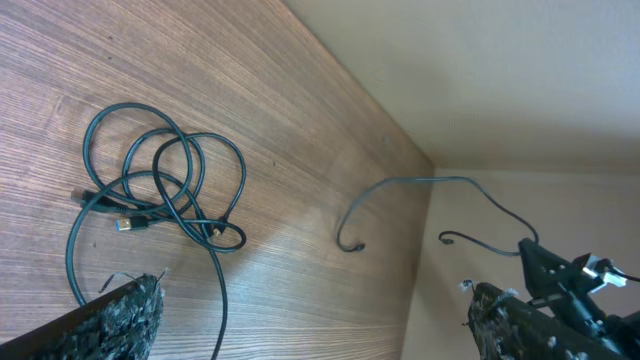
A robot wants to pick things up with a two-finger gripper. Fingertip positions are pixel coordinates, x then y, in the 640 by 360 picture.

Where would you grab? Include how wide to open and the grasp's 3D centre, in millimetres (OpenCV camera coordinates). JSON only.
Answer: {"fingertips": [[159, 222], [181, 207]], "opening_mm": 32, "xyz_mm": [-180, 41, 387]}

